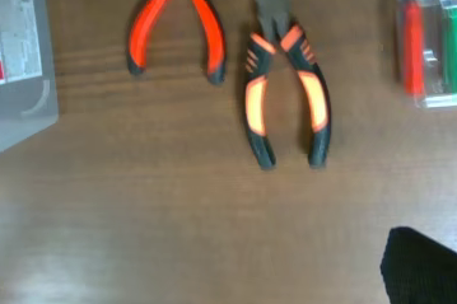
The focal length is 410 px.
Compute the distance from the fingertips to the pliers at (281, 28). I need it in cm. The gap is 19.4 cm.
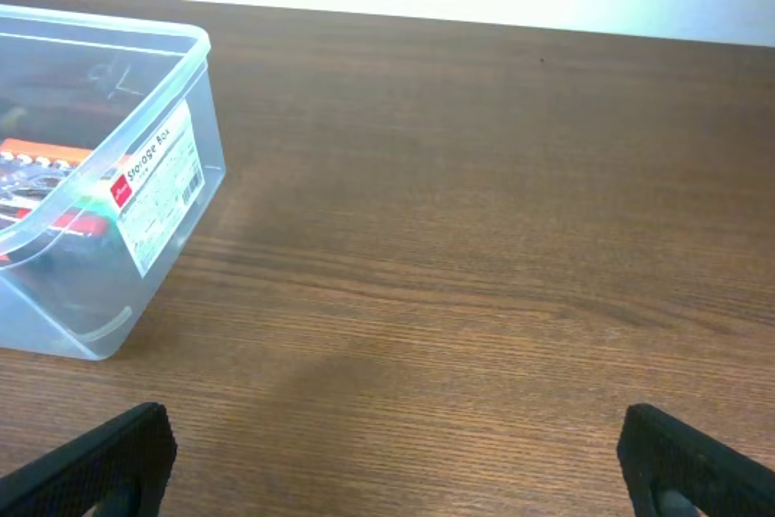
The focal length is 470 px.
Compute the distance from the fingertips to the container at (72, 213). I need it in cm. The gap is 16.2 cm.
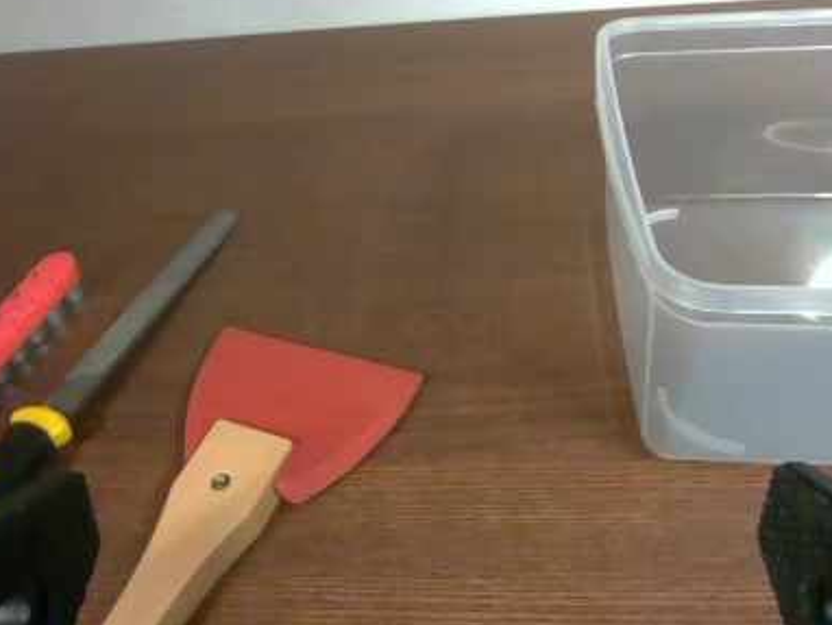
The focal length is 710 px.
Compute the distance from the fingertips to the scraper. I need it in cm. The gap is 20.5 cm.
